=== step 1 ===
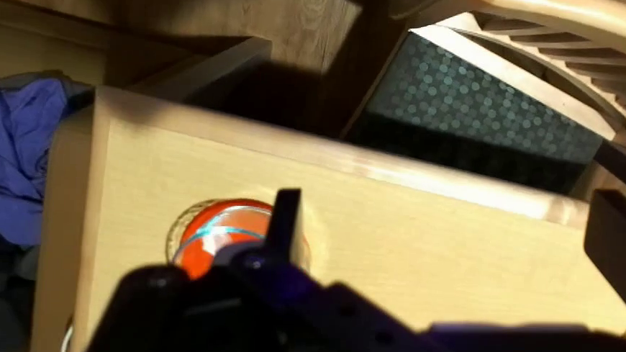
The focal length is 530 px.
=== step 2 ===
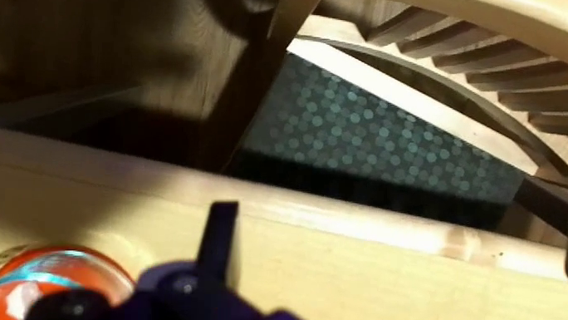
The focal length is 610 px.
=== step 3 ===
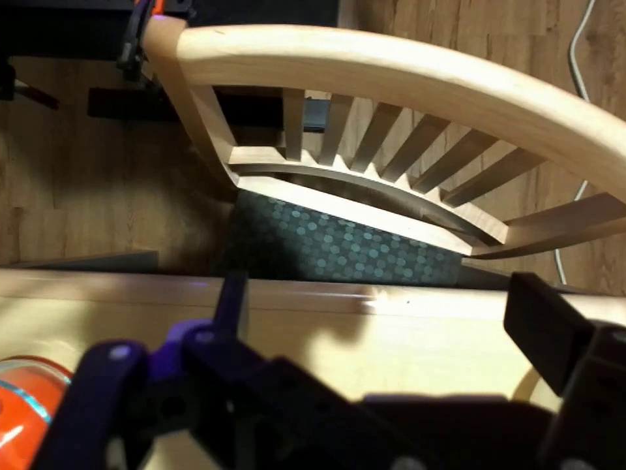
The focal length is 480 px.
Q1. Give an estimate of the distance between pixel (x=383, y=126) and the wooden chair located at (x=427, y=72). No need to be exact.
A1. 12 cm

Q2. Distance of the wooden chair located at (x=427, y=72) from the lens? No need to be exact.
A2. 37 cm

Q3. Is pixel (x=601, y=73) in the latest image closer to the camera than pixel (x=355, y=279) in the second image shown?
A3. No

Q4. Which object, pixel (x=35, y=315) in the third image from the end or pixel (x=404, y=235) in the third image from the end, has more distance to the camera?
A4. Pixel (x=35, y=315) in the third image from the end

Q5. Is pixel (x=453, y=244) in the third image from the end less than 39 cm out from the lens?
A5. No

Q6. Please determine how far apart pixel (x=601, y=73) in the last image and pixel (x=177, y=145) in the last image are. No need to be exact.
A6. 114 cm

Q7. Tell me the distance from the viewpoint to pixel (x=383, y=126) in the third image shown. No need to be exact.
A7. 49 cm

